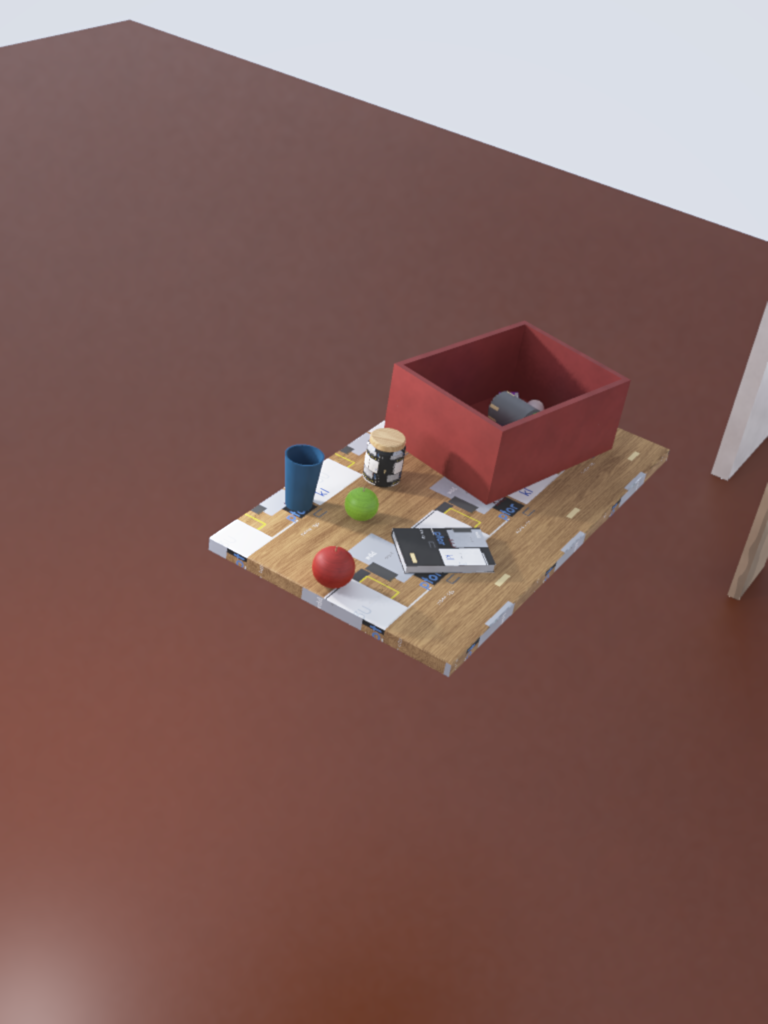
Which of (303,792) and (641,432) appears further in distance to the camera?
(641,432)

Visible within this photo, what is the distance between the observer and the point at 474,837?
3089mm

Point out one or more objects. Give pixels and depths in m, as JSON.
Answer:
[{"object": "book", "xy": [442, 550], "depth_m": 2.471}, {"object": "cup", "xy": [302, 476], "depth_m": 2.485}]

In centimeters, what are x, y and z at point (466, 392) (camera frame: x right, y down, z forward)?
(17.9, -25.9, 292.5)

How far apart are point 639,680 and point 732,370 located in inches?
80.06

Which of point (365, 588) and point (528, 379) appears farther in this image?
point (528, 379)

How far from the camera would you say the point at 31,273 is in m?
5.115

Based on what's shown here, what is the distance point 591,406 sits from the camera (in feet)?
8.995

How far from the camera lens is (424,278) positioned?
557.4 centimetres

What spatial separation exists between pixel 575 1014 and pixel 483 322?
3.122m

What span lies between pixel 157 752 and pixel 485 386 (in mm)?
1149

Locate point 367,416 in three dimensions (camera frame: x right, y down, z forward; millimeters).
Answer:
(-56, -325, 4585)

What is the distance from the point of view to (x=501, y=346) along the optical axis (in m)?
2.930

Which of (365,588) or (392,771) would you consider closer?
(365,588)

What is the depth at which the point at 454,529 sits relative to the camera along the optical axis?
2532mm

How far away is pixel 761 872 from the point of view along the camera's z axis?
3.123 meters

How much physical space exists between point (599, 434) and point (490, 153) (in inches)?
175.81

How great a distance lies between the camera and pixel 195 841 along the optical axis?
116.77 inches
